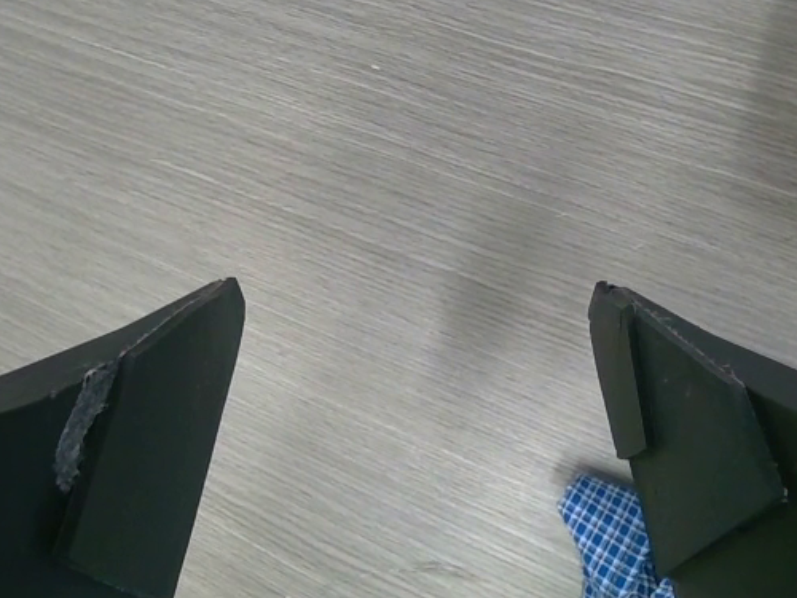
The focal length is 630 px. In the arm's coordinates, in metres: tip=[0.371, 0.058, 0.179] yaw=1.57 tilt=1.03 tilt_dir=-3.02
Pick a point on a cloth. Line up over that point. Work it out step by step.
Cloth: pixel (601, 514)
Spot straight below the gripper: (485, 310)
Offset right in the image ≈ 0.052 m
Offset up in the image ≈ -0.086 m
Image right, in the arm's axes = (cos(yaw), sin(yaw)) = (cos(1.57), sin(1.57)) = (0.001, 1.000)
Image up, in the arm's axes = (-sin(yaw), cos(yaw)) = (-1.000, 0.001)
Move = offset right × image right + offset up × image up = 0.052 × (0.001, 1.000) + (-0.086) × (-1.000, 0.001) = (0.086, 0.052) m
Target = tip + move = (0.371, 0.058) + (0.086, 0.052) = (0.457, 0.110) m
Distance to move = √(0.086² + 0.052²) = 0.100 m
Lined up before moving (within 0.02 m)? 0.100 ≥ 0.02, so no
